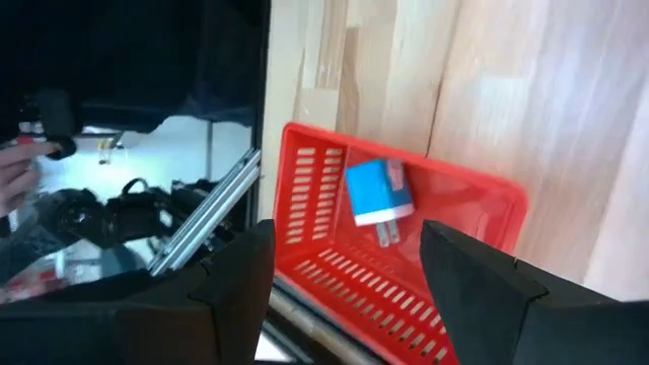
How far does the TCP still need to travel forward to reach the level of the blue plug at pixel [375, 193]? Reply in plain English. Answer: The approach-axis offset between the TCP and the blue plug at pixel [375, 193] is 9.0 cm.
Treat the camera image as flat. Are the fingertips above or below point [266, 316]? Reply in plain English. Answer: In the camera image, the fingertips are above point [266, 316].
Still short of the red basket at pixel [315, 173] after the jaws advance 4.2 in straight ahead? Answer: Yes
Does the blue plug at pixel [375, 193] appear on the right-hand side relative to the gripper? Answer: Yes
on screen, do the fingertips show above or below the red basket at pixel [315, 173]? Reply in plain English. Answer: The fingertips appear below the red basket at pixel [315, 173] in the picture.
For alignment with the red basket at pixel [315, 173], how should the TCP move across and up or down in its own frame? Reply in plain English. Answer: To center the red basket at pixel [315, 173] on the tool axis, the gripper moves 1.5 cm left and 2.6 cm down.
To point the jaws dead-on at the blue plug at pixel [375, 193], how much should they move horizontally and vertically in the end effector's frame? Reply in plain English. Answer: The in-plane displacement from the gripper axis to the blue plug at pixel [375, 193] amounts to 2.2 cm right and 2.1 cm down.
